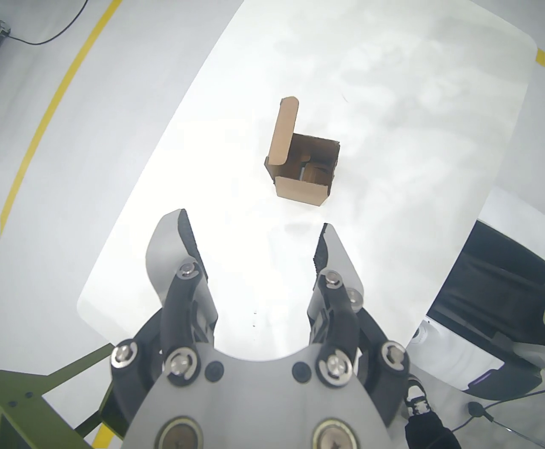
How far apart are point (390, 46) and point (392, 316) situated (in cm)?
50.3

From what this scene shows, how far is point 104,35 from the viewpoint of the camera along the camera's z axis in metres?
1.22

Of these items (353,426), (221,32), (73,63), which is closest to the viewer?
(353,426)

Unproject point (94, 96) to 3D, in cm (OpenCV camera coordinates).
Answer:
(-103.6, -82.5, 119.0)

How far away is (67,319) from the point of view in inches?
44.19

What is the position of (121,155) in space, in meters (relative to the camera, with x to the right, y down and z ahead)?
(-0.787, -0.414, 1.125)

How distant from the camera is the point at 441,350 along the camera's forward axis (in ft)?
1.73

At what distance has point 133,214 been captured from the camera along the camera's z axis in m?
0.41

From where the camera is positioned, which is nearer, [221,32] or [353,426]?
[353,426]

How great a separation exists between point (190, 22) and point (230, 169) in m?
1.36

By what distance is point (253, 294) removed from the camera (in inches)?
14.59

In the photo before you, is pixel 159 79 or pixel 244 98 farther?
pixel 159 79

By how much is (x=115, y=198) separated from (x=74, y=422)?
141.2 cm

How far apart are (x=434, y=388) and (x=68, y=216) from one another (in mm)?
2087

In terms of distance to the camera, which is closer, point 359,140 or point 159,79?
point 359,140

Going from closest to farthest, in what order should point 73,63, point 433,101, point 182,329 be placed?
point 182,329 < point 433,101 < point 73,63

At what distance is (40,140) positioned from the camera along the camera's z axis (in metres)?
1.25

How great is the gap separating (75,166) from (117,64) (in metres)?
0.69

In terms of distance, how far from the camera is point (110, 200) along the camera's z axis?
111.9 centimetres

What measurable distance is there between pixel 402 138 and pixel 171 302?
44.0cm

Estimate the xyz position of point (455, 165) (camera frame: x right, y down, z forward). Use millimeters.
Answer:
(345, -111, 338)

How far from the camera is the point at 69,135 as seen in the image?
1.20m

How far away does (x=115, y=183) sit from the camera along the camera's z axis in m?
1.12
